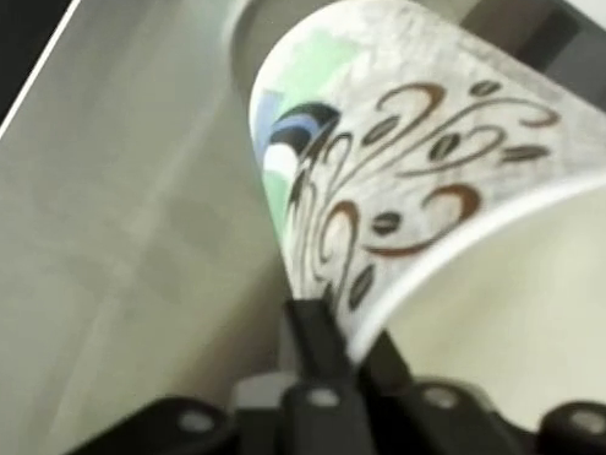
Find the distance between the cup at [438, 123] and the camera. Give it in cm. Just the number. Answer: 16.9
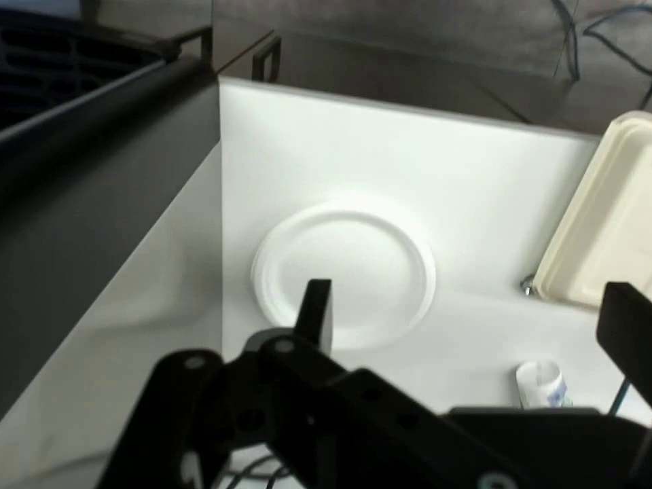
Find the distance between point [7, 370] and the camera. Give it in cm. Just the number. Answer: 20.4
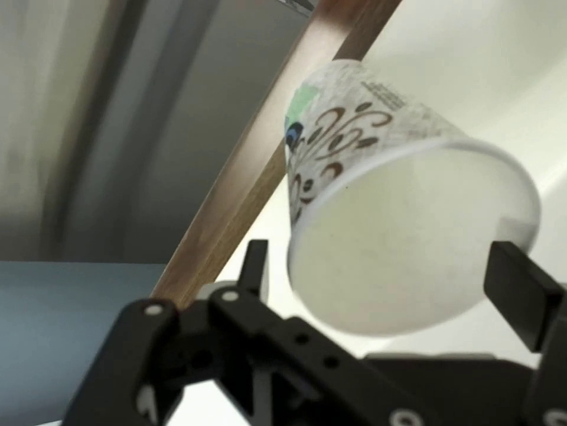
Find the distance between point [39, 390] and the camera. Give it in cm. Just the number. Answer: 50.9
